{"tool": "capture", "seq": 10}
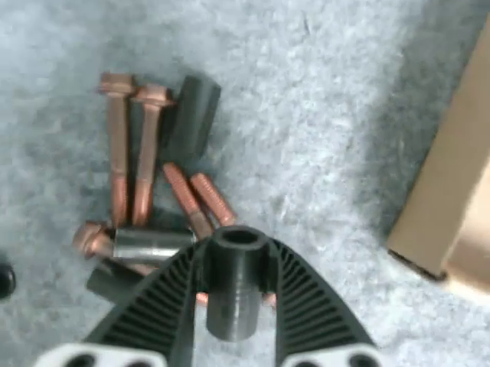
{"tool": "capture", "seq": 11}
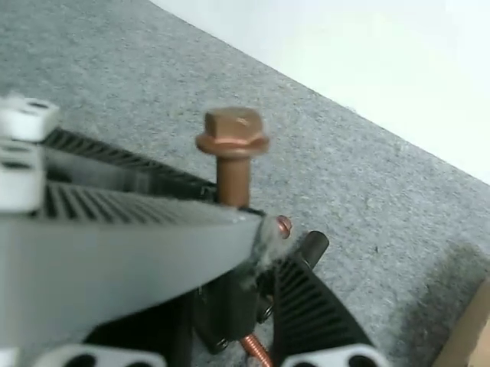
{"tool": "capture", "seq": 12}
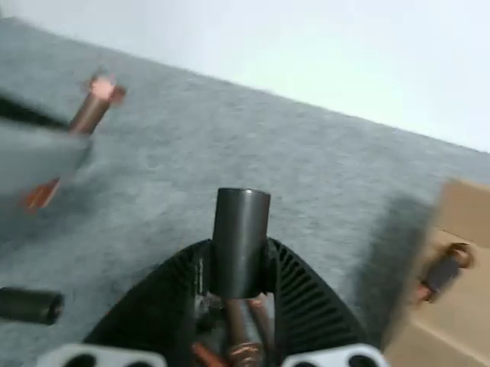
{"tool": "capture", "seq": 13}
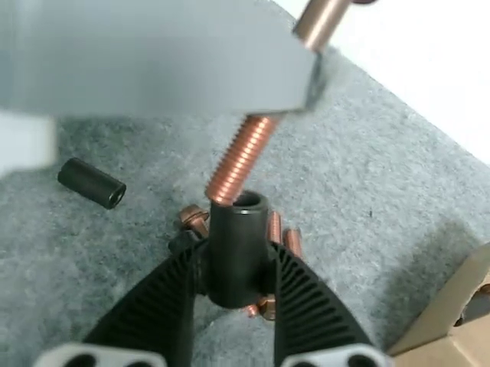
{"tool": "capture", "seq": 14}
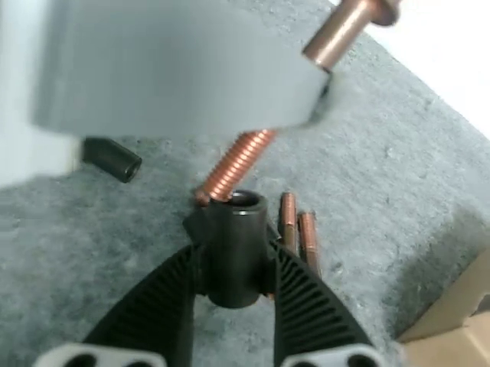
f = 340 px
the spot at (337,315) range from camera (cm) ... 9
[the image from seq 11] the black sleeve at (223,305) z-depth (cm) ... 12
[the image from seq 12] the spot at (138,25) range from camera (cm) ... 49
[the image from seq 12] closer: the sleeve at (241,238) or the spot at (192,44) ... sleeve at (241,238)
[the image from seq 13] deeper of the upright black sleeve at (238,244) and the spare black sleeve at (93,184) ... spare black sleeve
